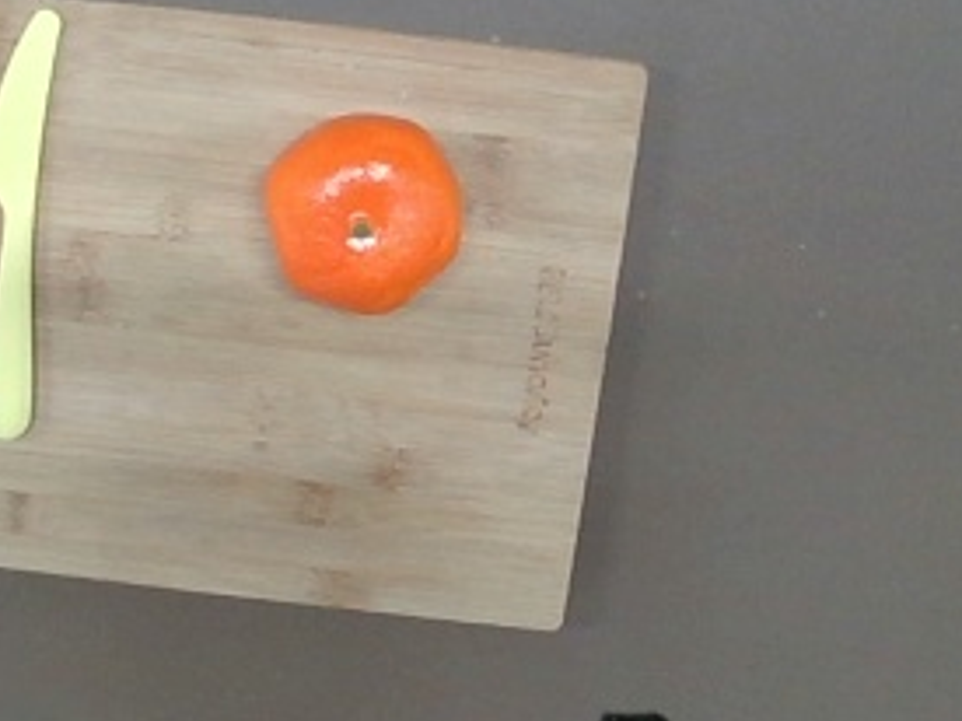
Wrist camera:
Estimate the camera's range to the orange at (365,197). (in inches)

18.9 inches

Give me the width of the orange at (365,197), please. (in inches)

2.7 inches

